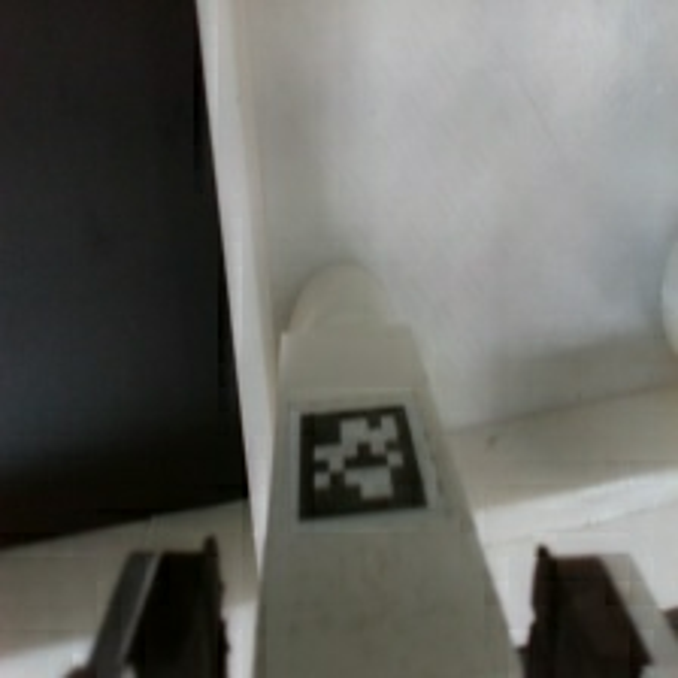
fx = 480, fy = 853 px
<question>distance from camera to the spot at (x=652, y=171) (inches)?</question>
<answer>Roughly 5.3 in from the viewpoint.</answer>
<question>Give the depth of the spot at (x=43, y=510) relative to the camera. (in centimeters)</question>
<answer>14.6 cm from the camera.</answer>
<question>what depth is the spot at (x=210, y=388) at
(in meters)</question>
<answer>The depth is 0.143 m.</answer>
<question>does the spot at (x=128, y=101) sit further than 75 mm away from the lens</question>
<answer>Yes.</answer>
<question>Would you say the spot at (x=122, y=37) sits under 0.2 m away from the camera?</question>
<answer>Yes.</answer>
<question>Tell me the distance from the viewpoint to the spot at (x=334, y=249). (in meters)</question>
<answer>0.133 m from the camera.</answer>
